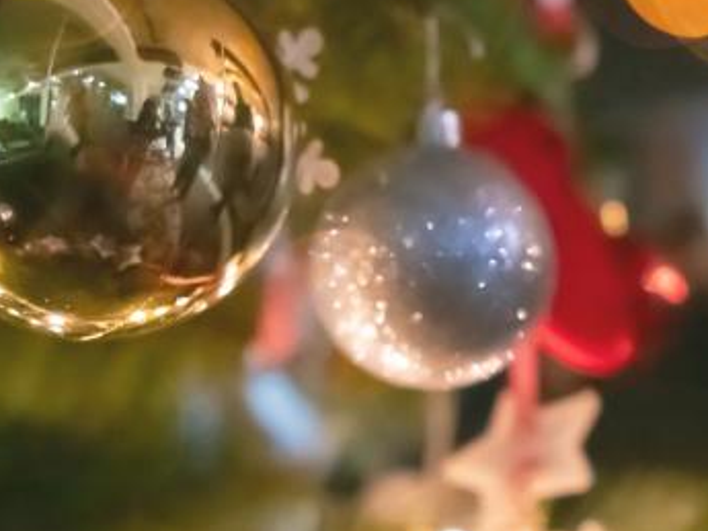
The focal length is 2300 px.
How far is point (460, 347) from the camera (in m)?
0.53
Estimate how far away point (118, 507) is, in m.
0.67
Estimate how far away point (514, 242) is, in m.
0.53
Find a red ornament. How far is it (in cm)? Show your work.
Position in the image: (583, 247)
Edge pixels: (512, 109), (626, 365)
Apparent size = sqrt((626 - 512)**2 + (365 - 109)**2) = 280 px
Physical size ~ 7.8 cm
Distance = focal length * physical size / apparent size = 2300 * 7.8 / 280 = 64.1 cm
